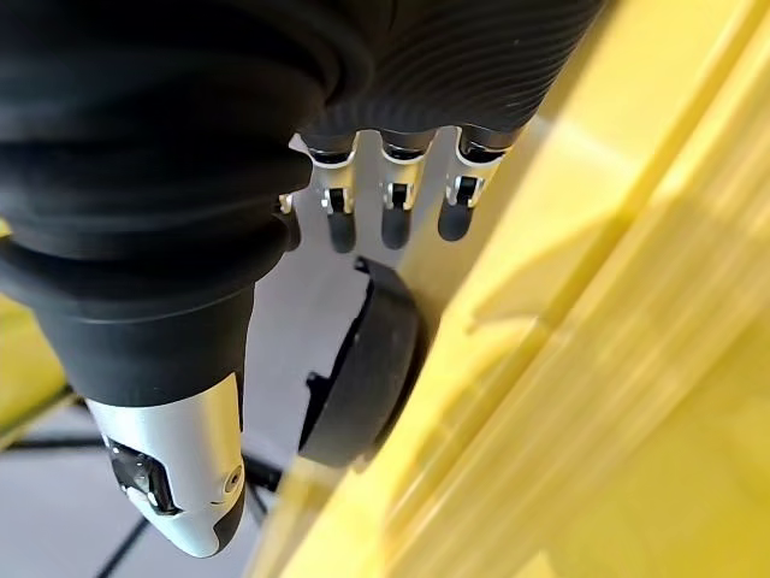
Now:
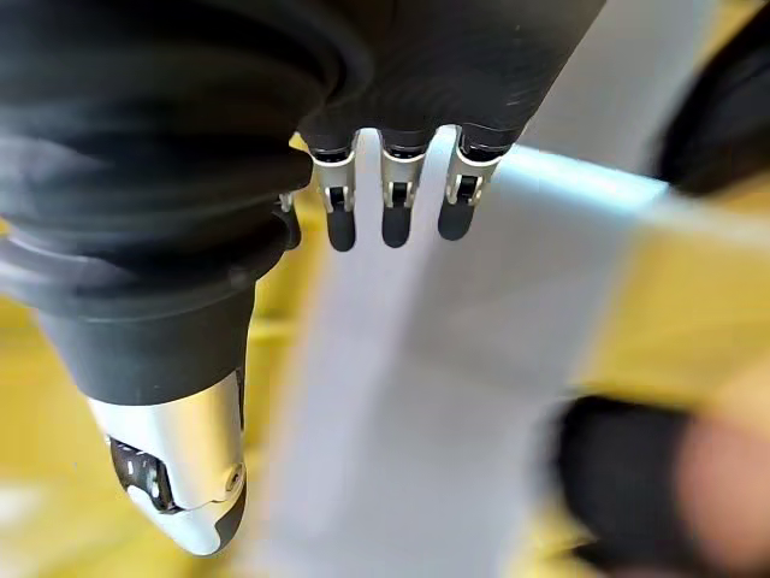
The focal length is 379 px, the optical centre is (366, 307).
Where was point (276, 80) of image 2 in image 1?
on the gripper
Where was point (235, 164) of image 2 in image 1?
on the gripper
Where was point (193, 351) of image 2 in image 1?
on the gripper
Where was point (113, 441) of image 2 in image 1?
on the gripper
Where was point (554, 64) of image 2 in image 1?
on the gripper
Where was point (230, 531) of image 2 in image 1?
on the gripper
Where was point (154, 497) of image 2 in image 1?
on the gripper
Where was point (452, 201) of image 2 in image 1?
on the gripper
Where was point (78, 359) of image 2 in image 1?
on the gripper
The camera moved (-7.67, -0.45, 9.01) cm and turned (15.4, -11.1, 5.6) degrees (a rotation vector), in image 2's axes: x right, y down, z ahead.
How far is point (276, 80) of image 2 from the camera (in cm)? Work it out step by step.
Same point in image 1: it moves with the camera, so can't triangulate
Estimated depth: about 5.3 cm
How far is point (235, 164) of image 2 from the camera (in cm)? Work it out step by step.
Same point in image 1: it moves with the camera, so can't triangulate
Estimated depth: about 5.3 cm
